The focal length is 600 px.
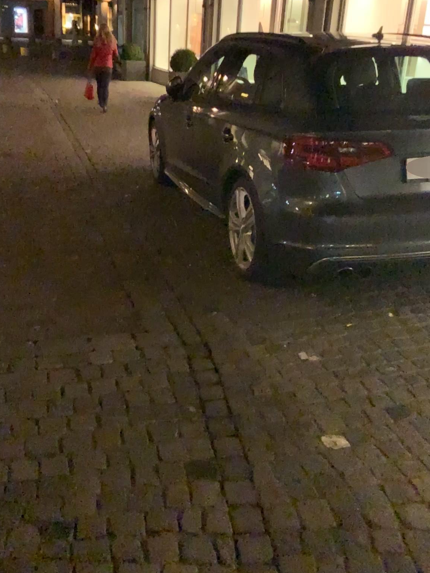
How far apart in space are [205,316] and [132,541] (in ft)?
4.94

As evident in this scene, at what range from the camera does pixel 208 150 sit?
410cm

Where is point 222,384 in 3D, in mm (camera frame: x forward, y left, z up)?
(2536, -31, -409)

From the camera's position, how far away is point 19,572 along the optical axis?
5.25ft

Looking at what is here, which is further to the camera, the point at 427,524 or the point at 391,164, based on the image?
the point at 391,164

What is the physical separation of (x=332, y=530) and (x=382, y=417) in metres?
0.64

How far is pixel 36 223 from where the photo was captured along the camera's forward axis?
4401mm

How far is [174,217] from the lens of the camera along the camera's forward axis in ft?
15.7

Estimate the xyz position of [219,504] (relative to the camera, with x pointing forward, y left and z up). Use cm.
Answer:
(188, -1, -68)

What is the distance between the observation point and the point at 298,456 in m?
2.11

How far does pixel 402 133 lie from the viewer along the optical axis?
2.87 metres

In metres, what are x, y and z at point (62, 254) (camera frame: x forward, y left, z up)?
(3.82, 0.98, 0.21)

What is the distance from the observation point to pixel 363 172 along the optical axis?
9.55 ft

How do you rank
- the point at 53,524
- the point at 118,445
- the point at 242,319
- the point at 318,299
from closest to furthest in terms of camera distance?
1. the point at 53,524
2. the point at 118,445
3. the point at 242,319
4. the point at 318,299

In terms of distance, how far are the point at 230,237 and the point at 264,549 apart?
2.31 m

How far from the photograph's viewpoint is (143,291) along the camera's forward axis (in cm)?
336

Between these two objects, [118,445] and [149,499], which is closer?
[149,499]

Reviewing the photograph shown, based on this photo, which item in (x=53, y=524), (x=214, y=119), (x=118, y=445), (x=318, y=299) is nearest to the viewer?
(x=53, y=524)

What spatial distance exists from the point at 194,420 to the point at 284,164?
1411 millimetres

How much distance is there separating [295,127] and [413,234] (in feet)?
2.62

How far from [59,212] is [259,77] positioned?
79.6 inches

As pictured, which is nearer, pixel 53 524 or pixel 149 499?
pixel 53 524

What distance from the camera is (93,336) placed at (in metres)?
2.83
